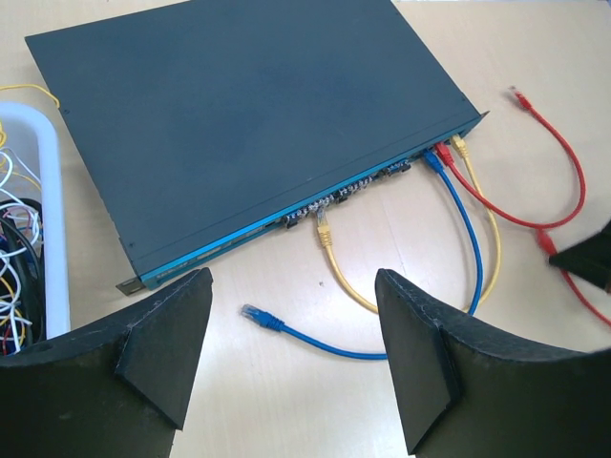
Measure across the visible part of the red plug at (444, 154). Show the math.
Real span ≈ 2.9 cm
Opposite edges: (439, 143), (449, 165)
Apparent span = √((449 − 439)² + (165 − 143)²) = 24 px
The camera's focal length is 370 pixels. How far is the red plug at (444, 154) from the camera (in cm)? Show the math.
Distance from the camera = focal length × real span ÷ apparent span = 370 × 2.9 ÷ 24 = 44.7 cm
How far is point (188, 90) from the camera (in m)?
0.39
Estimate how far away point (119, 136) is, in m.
0.36
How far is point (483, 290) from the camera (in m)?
0.43
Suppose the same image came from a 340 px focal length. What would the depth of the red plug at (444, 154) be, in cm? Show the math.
Distance from the camera = focal length × real span ÷ apparent span = 340 × 2.9 ÷ 24 = 41.1 cm
